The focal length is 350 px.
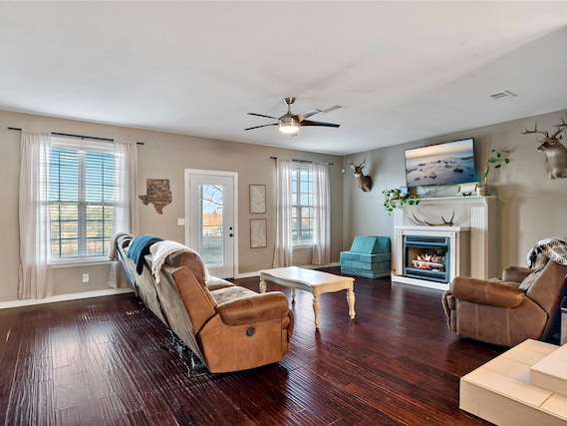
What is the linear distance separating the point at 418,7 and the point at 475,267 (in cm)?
453

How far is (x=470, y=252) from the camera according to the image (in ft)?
19.1

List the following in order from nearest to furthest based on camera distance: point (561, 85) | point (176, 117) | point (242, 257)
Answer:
1. point (561, 85)
2. point (176, 117)
3. point (242, 257)

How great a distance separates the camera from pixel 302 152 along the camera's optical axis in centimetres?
787

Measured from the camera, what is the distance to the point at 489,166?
5887 mm

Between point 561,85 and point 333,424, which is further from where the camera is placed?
point 561,85

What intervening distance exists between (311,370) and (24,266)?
430 centimetres

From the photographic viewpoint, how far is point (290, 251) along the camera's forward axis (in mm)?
7493

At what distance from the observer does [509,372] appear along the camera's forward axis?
96.5 inches

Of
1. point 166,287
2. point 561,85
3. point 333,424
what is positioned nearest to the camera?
point 333,424

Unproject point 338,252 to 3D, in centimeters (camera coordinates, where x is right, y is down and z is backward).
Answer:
(132, 96, -849)

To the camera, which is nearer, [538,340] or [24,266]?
[538,340]

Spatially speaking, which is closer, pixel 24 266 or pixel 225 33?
pixel 225 33

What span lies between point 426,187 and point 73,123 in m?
6.17

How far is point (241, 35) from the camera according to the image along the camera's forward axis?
2832mm

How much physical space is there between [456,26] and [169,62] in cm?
249

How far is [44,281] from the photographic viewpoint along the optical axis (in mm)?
4876

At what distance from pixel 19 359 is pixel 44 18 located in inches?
112

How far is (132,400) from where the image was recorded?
2382 millimetres

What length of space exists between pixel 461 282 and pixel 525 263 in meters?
2.84

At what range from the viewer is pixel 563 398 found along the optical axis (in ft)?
6.96

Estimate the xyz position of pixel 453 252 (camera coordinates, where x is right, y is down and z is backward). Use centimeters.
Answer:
(276, 65, -576)

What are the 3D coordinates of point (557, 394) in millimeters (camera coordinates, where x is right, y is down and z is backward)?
(1648, 1093, -2160)
